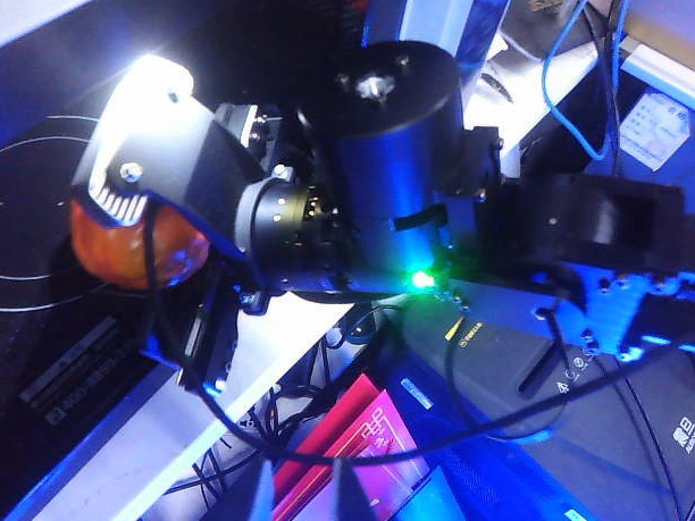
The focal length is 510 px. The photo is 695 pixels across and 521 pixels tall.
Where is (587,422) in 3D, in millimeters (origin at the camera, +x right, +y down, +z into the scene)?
(290, 196, 624)

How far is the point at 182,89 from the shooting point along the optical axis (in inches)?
8.86

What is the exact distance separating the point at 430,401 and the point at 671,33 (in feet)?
1.698

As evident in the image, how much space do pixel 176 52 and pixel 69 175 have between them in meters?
0.119

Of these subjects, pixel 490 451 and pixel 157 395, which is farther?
pixel 490 451

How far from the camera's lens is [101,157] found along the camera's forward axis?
196mm

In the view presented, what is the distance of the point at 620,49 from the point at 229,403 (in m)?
0.576

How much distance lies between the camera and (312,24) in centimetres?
29.9

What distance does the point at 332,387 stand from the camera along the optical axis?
31.05 inches

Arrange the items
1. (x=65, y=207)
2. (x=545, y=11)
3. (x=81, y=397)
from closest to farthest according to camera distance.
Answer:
(x=81, y=397) → (x=65, y=207) → (x=545, y=11)

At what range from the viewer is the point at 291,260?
9.81 inches

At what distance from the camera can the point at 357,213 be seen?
0.203 metres

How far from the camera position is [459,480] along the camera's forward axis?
0.783 m

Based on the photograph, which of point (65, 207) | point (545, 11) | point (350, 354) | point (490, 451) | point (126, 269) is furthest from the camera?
point (350, 354)

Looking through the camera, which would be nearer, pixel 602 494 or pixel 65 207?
pixel 65 207

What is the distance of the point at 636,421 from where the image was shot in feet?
2.075

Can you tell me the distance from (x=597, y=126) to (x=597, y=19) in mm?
126

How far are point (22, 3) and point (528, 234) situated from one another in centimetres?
18.1

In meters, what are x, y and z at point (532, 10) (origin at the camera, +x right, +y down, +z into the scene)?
(0.194, -0.263, 0.542)

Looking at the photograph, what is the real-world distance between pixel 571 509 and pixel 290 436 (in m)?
0.372

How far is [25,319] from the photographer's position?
30.5 cm

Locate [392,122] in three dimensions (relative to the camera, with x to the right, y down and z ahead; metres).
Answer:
(0.015, -0.047, 0.173)

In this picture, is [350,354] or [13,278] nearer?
[13,278]
